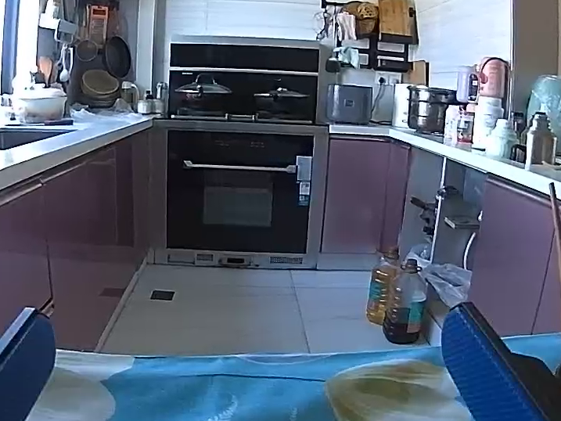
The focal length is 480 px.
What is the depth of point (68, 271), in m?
1.300
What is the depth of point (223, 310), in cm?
207.9
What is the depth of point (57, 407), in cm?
32.7
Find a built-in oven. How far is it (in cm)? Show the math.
Pixel: (244, 188)
Edges: (164, 191), (322, 197)
Size in pixels = sqrt((322 - 164)**2 + (197 - 191)**2) = 158 px
Physical size ~ 82.4 cm
Depth = focal length * physical size / size in pixels = 480 * 82.4 / 158 = 250.3 cm
